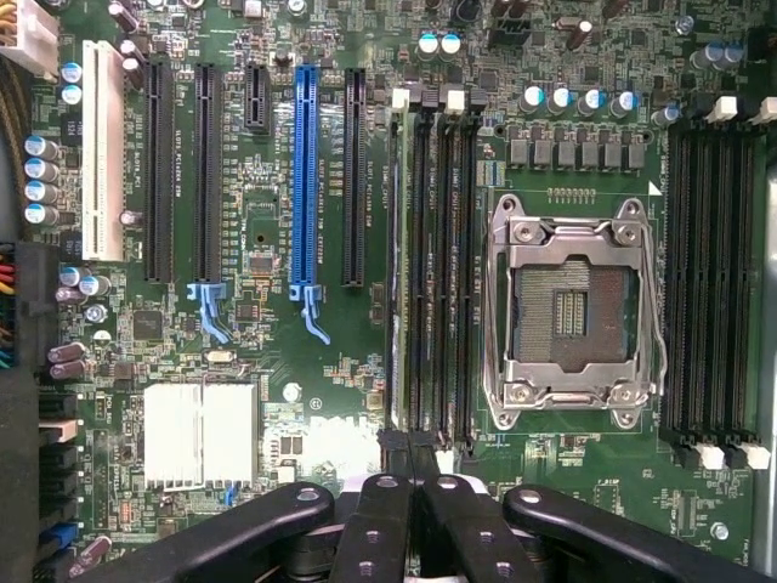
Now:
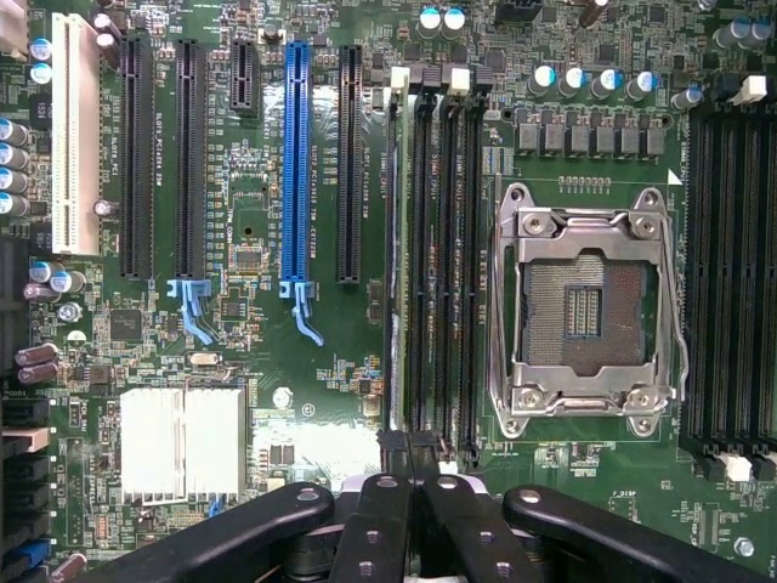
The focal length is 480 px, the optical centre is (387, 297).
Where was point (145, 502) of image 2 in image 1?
[166, 488]
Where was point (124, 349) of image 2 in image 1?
[146, 347]
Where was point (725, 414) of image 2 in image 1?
[701, 408]
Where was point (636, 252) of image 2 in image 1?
[619, 258]
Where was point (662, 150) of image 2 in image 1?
[642, 163]
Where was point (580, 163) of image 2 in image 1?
[567, 175]
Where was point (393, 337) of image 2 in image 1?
[394, 336]
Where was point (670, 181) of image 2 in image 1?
[651, 192]
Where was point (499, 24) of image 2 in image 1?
[492, 48]
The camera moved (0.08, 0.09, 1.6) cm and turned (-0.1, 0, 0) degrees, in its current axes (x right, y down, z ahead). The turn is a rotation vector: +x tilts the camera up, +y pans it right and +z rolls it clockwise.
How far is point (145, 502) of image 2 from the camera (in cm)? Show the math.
In image 1: (166, 488)
Lens distortion: small
Corrected for the turn = (166, 488) rotated by (0.1, 0, 0) degrees = (166, 487)
Disparity in x = 166 - 145 = 21 px
Pixels from centre = 166 - 387 = -221 px
Depth = (focal length · move right - pixels from centre · move ahead) / disparity = (480 · 0.08 - (-221) · 1.6) / 21 = (38.4 - (-353.6)) / 21 = 392 / 21 = 18.7 cm
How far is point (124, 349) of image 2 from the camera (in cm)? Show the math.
In image 1: (146, 347)
Lens distortion: small
Corrected for the turn = (146, 347) rotated by (0.1, 0, 0) degrees = (146, 346)
Disparity in x = 146 - 124 = 22 px
Pixels from centre = 146 - 387 = -241 px
Depth = (focal length · move right - pixels from centre · move ahead) / disparity = (480 · 0.08 - (-241) · 1.6) / 22 = (38.4 - (-385.6)) / 22 = 424 / 22 = 19.3 cm
